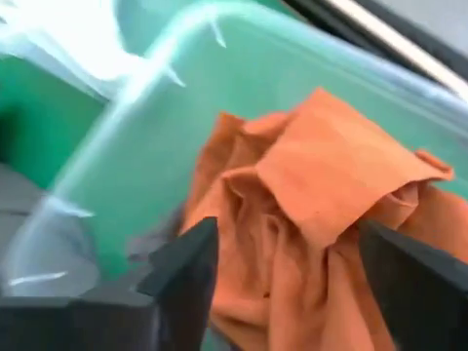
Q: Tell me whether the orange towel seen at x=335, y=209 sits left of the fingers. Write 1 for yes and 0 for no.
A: 0
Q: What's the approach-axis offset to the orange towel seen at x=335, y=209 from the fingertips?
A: 20 mm in the pointing direction.
